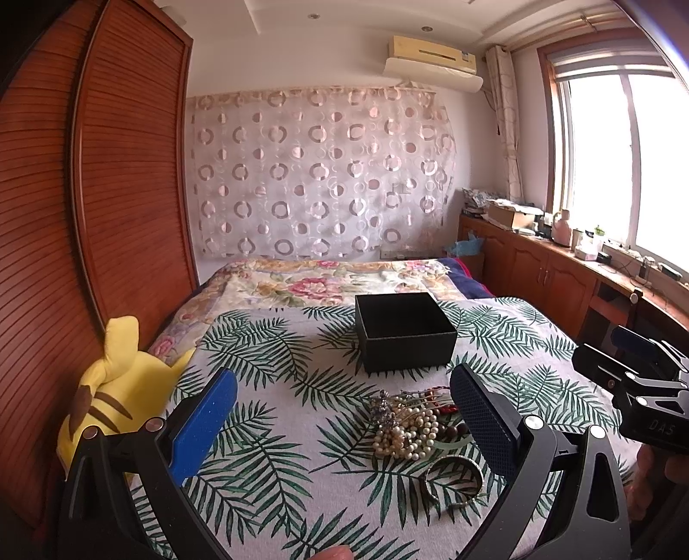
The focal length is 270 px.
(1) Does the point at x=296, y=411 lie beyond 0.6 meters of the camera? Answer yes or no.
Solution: No
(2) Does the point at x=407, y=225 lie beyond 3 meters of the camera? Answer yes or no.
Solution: No
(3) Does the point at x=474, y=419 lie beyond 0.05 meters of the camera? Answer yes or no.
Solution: Yes
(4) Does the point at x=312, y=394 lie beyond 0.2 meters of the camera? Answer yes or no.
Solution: Yes
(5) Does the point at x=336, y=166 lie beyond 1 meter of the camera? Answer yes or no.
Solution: Yes
